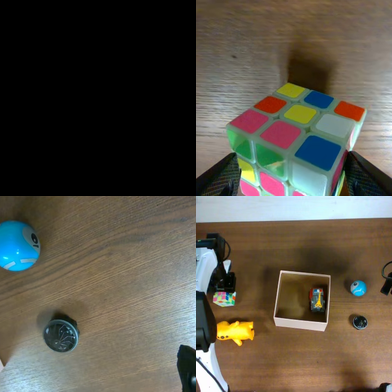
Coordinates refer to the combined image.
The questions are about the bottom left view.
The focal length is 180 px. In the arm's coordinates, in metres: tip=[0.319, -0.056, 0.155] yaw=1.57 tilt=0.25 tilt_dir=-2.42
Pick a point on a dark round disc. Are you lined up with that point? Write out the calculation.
Dark round disc: pixel (62, 335)
Going straight down, the gripper lands at: (100, 286)
Error right in the picture ~ -0.051 m
Error up in the picture ~ -0.068 m
Picture right, in the arm's axes = (cos(yaw), sin(yaw)) = (cos(1.57), sin(1.57)) = (0.001, 1.000)
Picture up, in the arm's axes = (-sin(yaw), cos(yaw)) = (-1.000, 0.001)
Move = error right * picture right + error up * picture up = -0.051 * (0.001, 1.000) + (-0.068) * (-1.000, 0.001) = (0.068, -0.051) m
Goal = tip + move = (0.319, -0.056) + (0.068, -0.051) = (0.387, -0.107) m
Length of the move = sqrt(0.068**2 + (-0.051)**2) = 0.085 m
Lined up (within 0.02 m)? 0.085 >= 0.02, so no
